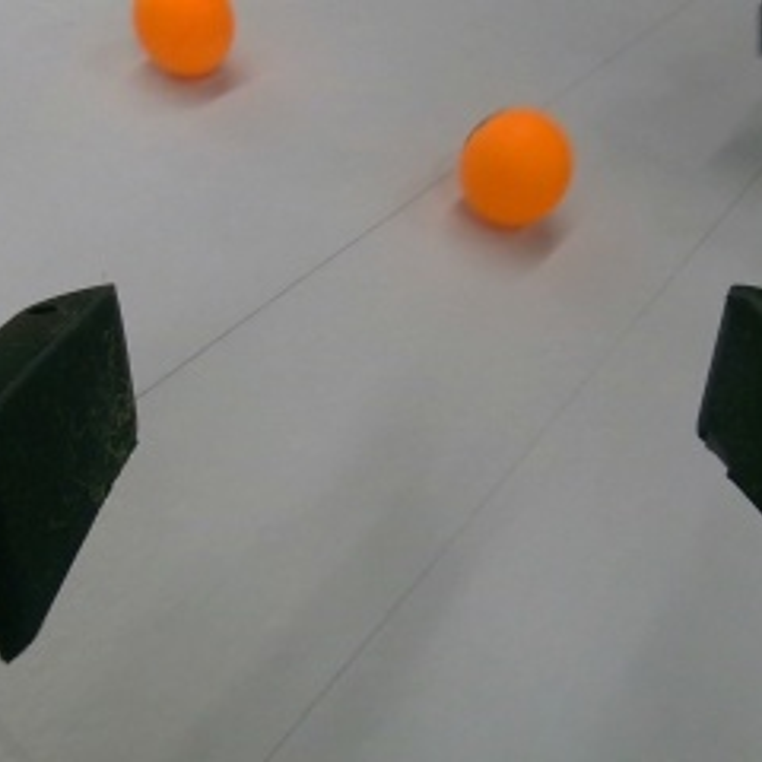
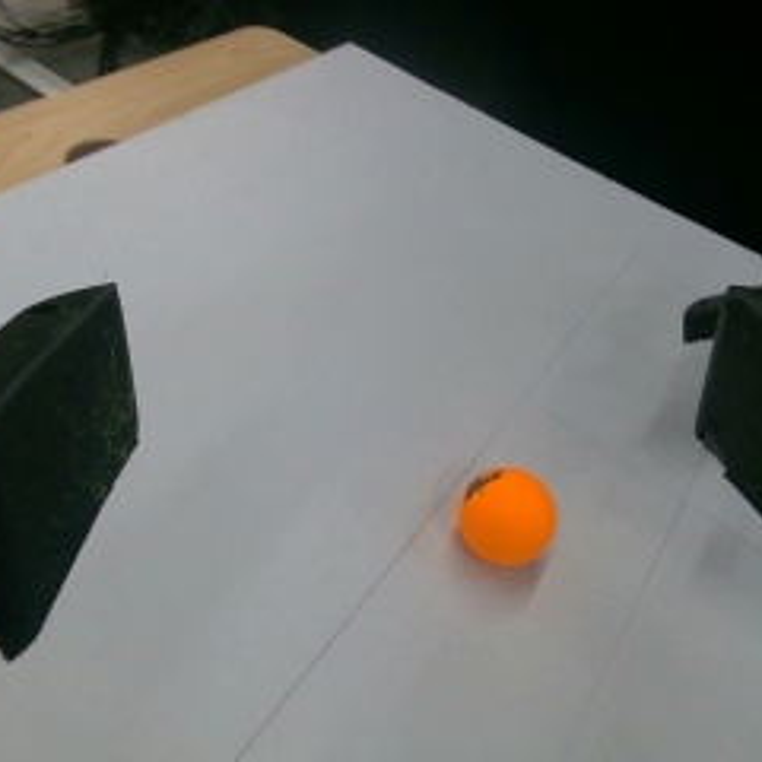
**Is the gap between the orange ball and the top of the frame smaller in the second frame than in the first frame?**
no

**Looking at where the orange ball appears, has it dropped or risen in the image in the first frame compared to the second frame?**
risen

